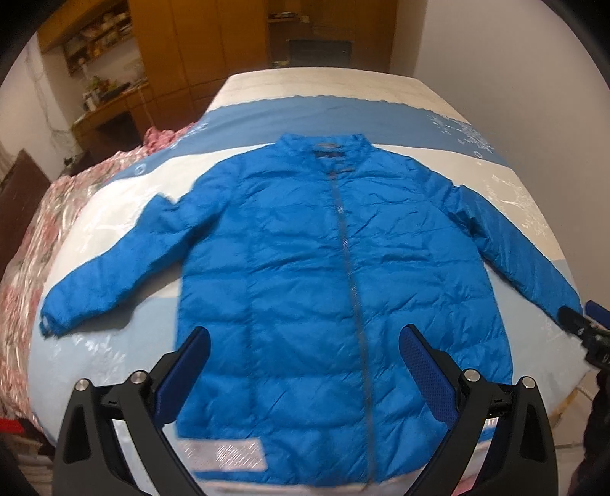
From where this photo was taken, how far away is the bed at (266, 126) (mm)? Reply in plain English.
Answer:
It's about 508 millimetres away.
Estimate how far from the lens the collar at (324, 143) is. (in mm) Reply in plain English.
Answer:
Depth: 451 millimetres.
Do you think pixel (126, 274) or pixel (464, 93) is closer to the camera? Reply in plain English.
Answer:
It looks like pixel (126, 274) is nearer.
Pick the farther one: pixel (145, 171) or pixel (403, 449). Reply in plain English.
Answer:
I'd go with pixel (145, 171).
Find the depth of pixel (190, 415). (in mm) Reply in plain English.
Answer:
It's about 197 millimetres away.
the depth at pixel (369, 300) (mm)? Reply in plain English.
Answer:
Depth: 269 millimetres.
Range to pixel (212, 346) (mm)? Reply in plain English.
Answer:
Its depth is about 247 millimetres.
